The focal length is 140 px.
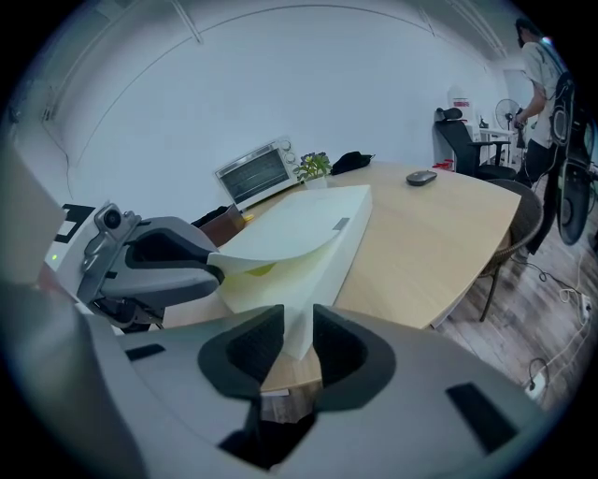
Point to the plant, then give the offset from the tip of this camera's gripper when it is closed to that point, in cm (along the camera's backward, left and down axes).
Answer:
(312, 166), offset (-30.8, -5.2, -27.6)

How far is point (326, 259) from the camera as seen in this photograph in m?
0.147

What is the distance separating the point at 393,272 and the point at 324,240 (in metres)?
0.102

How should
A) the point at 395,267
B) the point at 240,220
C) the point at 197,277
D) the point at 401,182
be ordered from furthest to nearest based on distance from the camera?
the point at 240,220
the point at 401,182
the point at 395,267
the point at 197,277

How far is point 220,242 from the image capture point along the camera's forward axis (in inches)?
18.38

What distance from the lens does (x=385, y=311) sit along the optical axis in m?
0.128

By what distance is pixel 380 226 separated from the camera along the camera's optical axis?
0.781ft

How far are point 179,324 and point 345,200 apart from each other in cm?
42.0

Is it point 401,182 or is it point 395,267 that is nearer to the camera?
point 395,267

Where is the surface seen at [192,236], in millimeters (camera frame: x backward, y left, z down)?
(-100, 87, -1)

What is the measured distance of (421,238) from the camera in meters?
0.176

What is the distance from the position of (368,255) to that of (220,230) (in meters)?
0.451

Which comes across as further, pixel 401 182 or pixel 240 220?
pixel 240 220

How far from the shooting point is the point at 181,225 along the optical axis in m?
0.107

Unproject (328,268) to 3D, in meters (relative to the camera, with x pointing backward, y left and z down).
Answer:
(-0.143, -0.032, 0.033)

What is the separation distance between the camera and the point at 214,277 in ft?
0.283

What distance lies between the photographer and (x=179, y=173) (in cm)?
74.7

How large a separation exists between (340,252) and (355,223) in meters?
0.062
